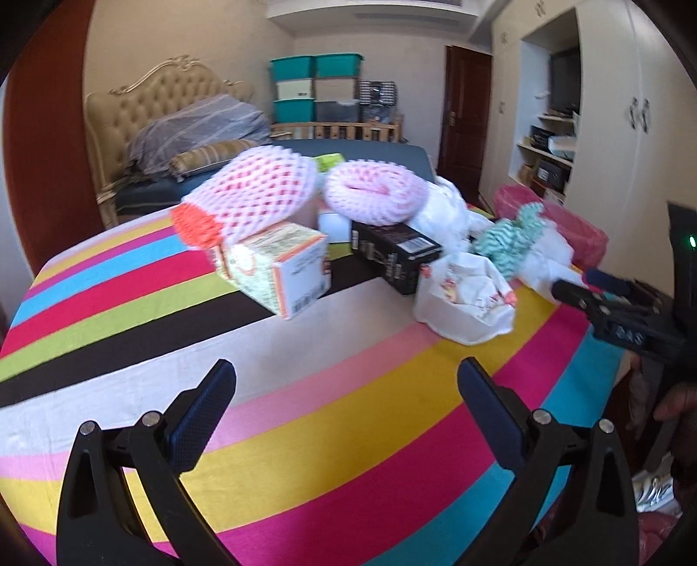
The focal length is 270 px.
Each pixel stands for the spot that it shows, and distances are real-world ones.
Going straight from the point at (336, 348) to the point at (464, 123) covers 4.076 meters.
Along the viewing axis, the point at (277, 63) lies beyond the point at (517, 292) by 2.300 meters.
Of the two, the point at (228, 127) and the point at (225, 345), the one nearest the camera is the point at (225, 345).
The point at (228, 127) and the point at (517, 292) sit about 2.091 meters from each other.
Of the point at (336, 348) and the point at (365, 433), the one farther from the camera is the point at (336, 348).
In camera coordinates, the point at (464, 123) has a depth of 3.057 meters.
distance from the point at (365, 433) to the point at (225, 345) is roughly 0.115 meters
